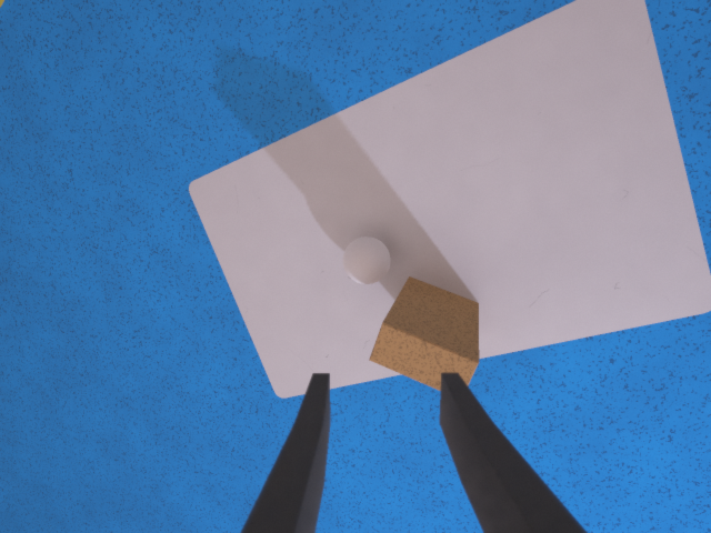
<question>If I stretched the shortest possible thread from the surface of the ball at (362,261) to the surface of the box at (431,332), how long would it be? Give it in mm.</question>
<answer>17</answer>
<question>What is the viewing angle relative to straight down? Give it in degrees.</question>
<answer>22</answer>
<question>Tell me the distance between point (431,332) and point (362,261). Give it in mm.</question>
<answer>87</answer>
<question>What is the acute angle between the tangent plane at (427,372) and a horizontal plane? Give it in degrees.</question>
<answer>0</answer>
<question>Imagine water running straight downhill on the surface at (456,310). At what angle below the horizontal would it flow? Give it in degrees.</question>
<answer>90</answer>
